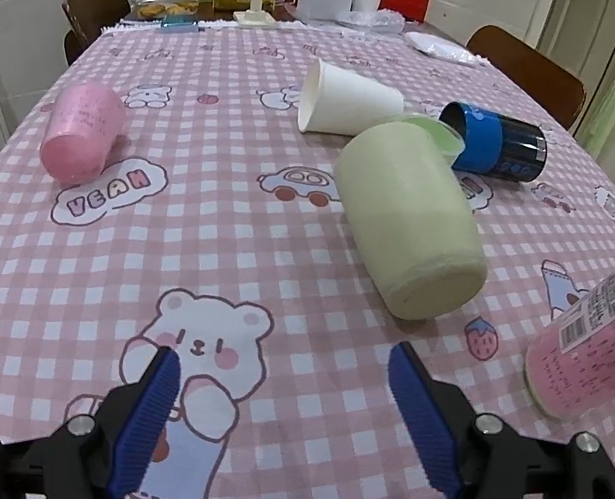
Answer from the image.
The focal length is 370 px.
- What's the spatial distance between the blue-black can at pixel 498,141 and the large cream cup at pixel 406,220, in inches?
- 7.7in
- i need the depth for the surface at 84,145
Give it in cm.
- 23.0cm
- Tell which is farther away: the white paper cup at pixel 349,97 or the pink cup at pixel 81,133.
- the white paper cup
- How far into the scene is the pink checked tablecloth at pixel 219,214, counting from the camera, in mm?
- 253mm
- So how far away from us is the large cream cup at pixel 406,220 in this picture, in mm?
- 187mm
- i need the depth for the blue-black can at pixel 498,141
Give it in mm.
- 305mm
